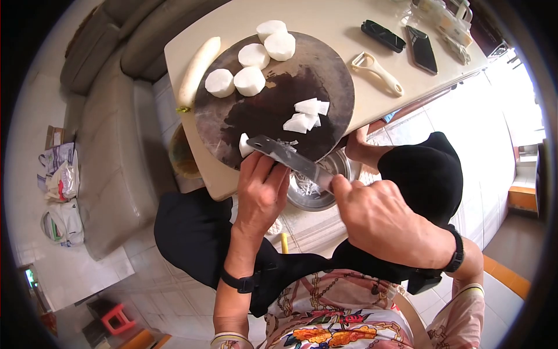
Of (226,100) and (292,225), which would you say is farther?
(292,225)

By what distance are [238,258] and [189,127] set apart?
30.4cm

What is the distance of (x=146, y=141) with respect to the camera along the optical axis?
0.74 m

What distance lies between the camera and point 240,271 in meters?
0.27

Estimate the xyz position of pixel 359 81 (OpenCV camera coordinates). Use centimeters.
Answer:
(16.7, -21.1, 29.6)

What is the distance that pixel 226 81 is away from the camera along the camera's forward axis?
26.9 centimetres

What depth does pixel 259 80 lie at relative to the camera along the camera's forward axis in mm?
279

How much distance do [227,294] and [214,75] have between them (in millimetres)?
401

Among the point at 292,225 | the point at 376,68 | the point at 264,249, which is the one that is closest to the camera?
the point at 376,68

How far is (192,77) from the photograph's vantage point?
11.87 inches

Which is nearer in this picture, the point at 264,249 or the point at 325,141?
the point at 325,141

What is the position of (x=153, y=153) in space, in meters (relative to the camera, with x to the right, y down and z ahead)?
(-0.652, -0.159, 0.762)

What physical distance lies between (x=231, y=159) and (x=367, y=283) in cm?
35.3

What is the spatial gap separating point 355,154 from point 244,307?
54.3 cm

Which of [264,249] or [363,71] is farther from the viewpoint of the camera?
[264,249]

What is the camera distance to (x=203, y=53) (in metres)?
0.30

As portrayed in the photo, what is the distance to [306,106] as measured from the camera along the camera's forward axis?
10.50 inches

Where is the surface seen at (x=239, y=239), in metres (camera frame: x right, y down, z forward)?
(-0.062, 0.088, 0.272)

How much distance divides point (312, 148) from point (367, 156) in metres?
0.32

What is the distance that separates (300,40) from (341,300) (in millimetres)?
512

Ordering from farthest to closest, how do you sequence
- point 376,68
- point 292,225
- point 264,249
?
point 292,225
point 264,249
point 376,68

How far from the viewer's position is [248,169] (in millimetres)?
255

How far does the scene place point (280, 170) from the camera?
25.4cm
